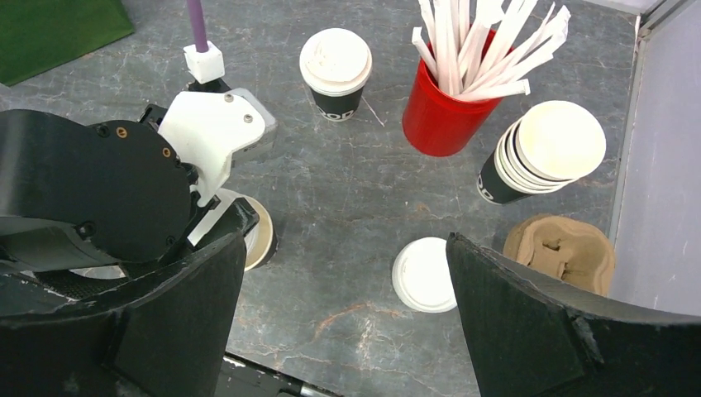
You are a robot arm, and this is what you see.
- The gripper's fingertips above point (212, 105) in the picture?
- No.
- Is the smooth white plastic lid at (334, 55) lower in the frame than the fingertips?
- No.
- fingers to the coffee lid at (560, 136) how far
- I estimate 31.4 centimetres.
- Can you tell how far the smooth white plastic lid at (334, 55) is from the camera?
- Around 43.4 centimetres.
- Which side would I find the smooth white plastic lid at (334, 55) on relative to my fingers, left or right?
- That's left.
